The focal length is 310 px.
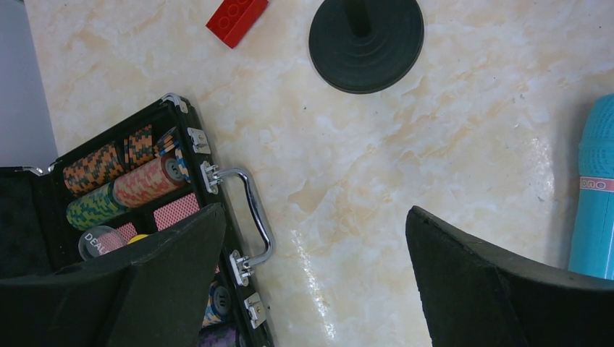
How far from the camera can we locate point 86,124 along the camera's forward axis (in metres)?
0.414

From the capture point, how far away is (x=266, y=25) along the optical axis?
0.341m

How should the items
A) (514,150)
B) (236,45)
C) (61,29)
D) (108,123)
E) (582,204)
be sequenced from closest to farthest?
(582,204) < (514,150) < (236,45) < (108,123) < (61,29)

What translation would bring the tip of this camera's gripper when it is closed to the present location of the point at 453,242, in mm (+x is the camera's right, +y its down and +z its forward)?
(45, 2, -51)

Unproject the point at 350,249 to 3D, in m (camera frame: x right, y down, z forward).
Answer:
(0.038, 0.074, 0.305)

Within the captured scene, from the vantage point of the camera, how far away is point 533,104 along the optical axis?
0.263m

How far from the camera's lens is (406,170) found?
0.292 m

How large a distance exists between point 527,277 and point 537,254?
242 millimetres

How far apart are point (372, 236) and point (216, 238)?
193mm

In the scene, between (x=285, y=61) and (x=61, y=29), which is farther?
(x=61, y=29)

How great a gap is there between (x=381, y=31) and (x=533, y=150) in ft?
0.551

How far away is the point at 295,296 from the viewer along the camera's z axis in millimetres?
320

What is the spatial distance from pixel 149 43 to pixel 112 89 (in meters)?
0.078

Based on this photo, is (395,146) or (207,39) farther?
(207,39)

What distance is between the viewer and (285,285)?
1.060 feet

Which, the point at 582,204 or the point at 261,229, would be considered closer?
the point at 582,204

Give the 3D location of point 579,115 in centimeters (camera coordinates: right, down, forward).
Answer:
(21.9, -4.8, 25.3)

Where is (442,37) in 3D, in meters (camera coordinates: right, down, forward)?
(0.120, -0.126, 0.287)

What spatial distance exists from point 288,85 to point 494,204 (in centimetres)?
22.7

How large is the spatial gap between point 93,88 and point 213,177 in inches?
9.67

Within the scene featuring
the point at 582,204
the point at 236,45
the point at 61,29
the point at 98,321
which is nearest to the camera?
the point at 98,321

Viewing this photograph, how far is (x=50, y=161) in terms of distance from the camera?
0.427 metres

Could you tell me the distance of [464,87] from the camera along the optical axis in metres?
0.280

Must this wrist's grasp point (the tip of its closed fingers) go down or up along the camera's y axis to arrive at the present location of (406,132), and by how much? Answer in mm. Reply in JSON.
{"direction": "up", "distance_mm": 58}

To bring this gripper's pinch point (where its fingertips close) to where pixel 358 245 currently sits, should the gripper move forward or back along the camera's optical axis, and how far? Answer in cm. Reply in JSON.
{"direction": "forward", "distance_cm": 15.3}

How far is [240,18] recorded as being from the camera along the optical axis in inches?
12.78

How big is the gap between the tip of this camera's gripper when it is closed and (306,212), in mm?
171
